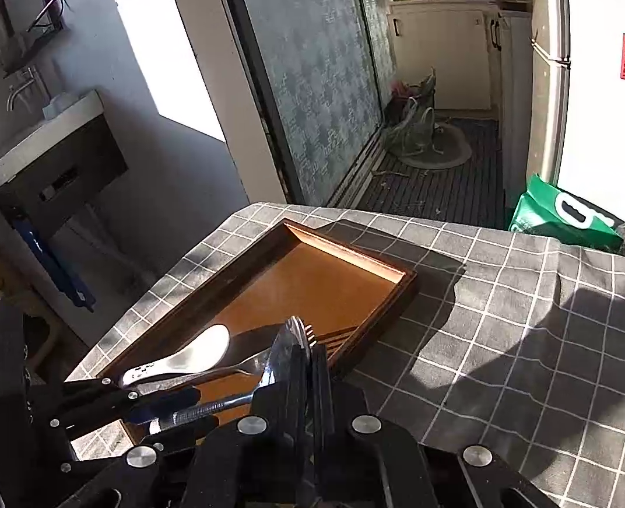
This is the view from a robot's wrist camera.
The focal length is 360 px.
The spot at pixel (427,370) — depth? It's 263 millimetres away.
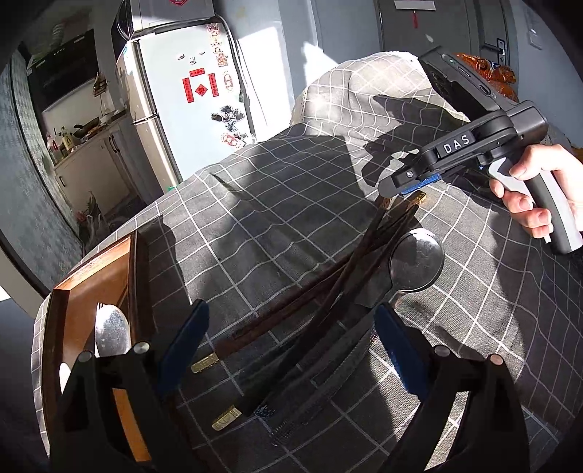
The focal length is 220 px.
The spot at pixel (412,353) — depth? It's 68 millimetres away.
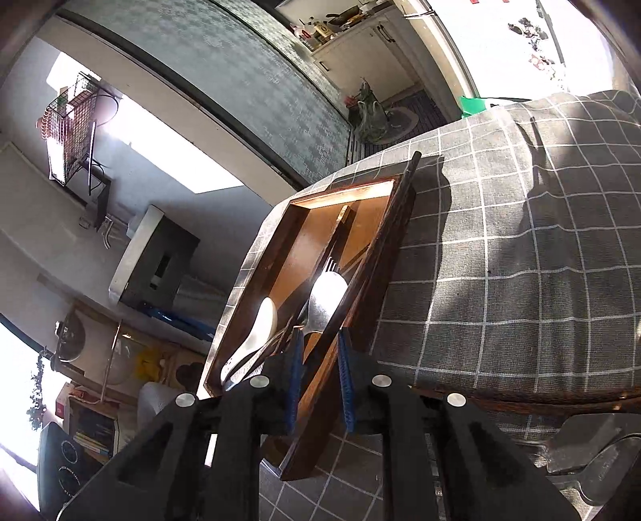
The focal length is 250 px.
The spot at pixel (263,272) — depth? It's 305 millimetres away.
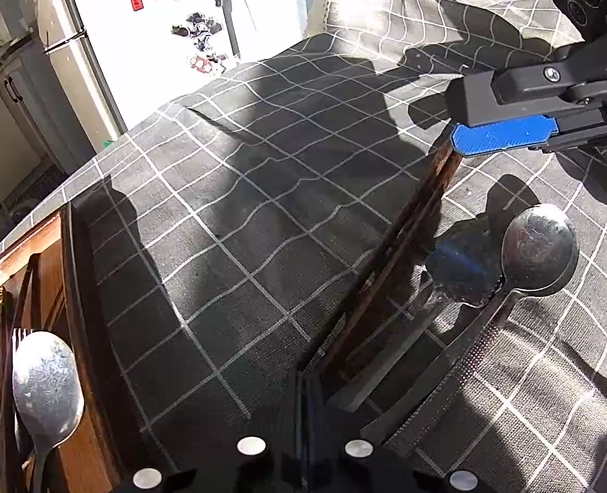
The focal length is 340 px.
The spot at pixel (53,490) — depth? It's 93 millimetres away.
